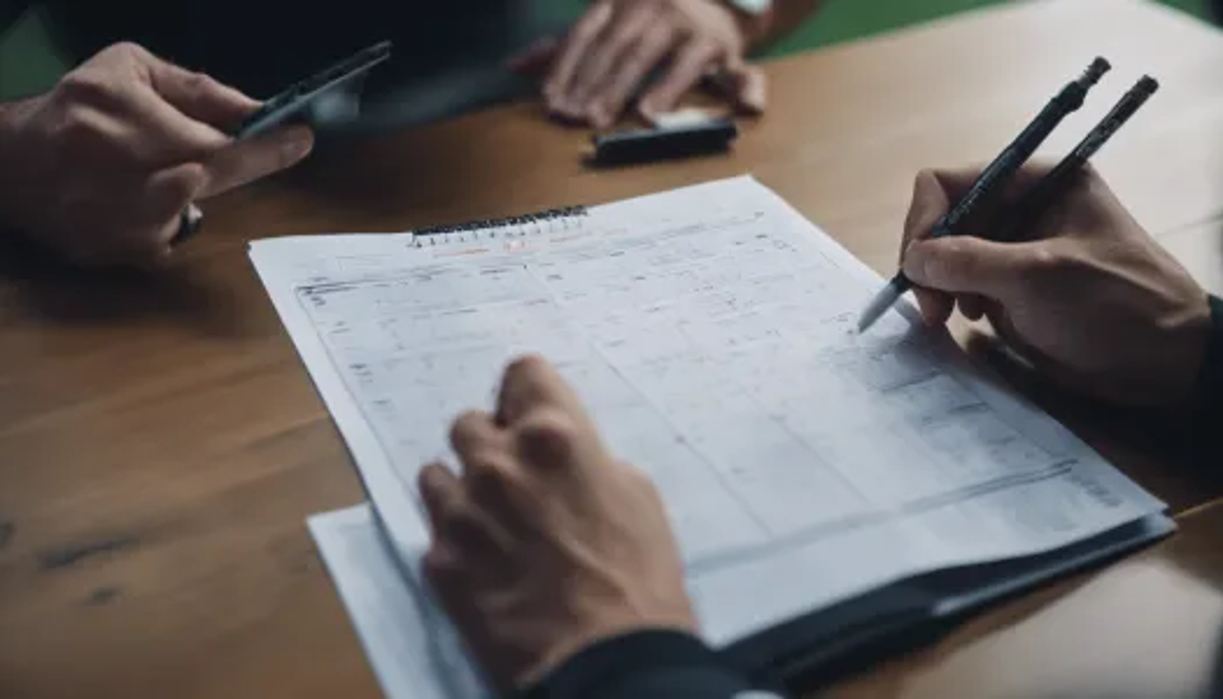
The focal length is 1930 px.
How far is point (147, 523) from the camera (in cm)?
60.8
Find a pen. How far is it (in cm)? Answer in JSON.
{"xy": [993, 178], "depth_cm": 70.2}
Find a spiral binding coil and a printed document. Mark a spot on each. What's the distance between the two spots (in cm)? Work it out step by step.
Spiral binding coil: at (502, 227), depth ≈ 75.3 cm
Printed document: at (700, 387), depth ≈ 65.4 cm
Difference across the image ≈ 9.5 cm
Depth difference = 75.3 - 65.4 = 9.9 cm
Total distance = √(difference across the image² + depth difference²) = √(9.5² + 9.9²) = 13.7 cm
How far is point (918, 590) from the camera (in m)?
0.58
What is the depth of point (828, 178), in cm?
80.9
